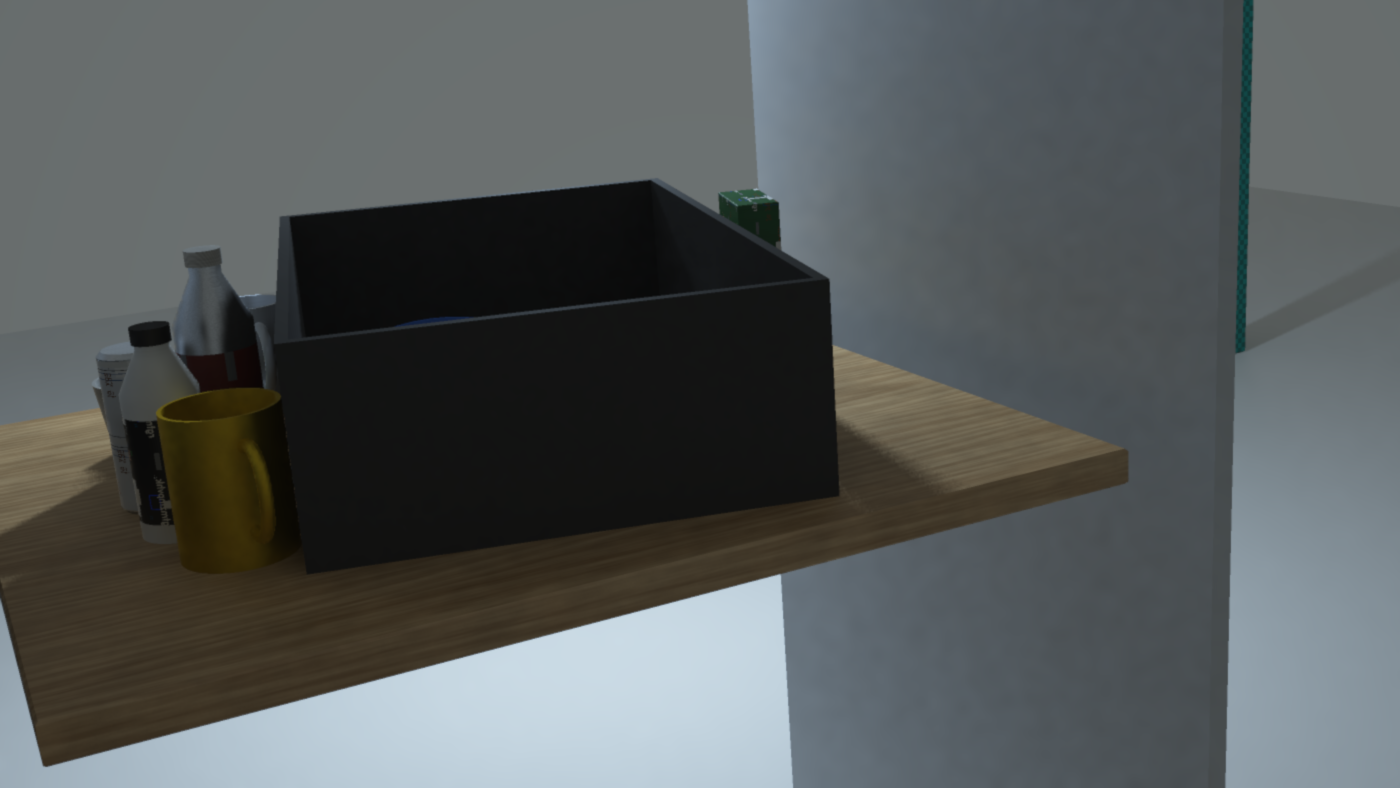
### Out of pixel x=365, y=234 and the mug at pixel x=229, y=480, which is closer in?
the mug at pixel x=229, y=480

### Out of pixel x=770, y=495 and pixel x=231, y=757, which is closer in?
pixel x=770, y=495

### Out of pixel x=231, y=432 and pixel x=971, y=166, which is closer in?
pixel x=231, y=432

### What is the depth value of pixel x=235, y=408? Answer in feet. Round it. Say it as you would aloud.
four feet

